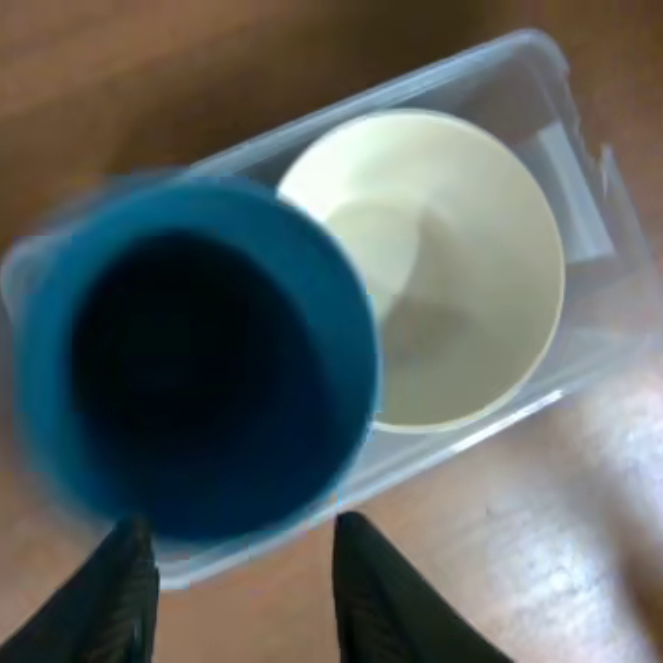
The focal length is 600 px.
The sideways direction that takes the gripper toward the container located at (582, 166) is right.
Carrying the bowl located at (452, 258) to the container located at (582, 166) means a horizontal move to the right in the frame.
